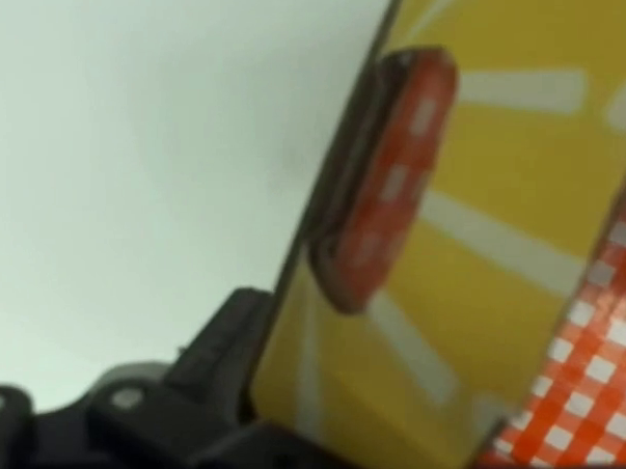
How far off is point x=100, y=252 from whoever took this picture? Approximately 24.1cm.
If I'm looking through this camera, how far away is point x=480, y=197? Approximately 8.3cm.
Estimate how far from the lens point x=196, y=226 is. Approximately 22.9cm.
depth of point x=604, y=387 Approximately 19.6cm.
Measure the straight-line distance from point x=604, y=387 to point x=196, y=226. Approximately 12.1cm.
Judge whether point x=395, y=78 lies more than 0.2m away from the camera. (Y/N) N.
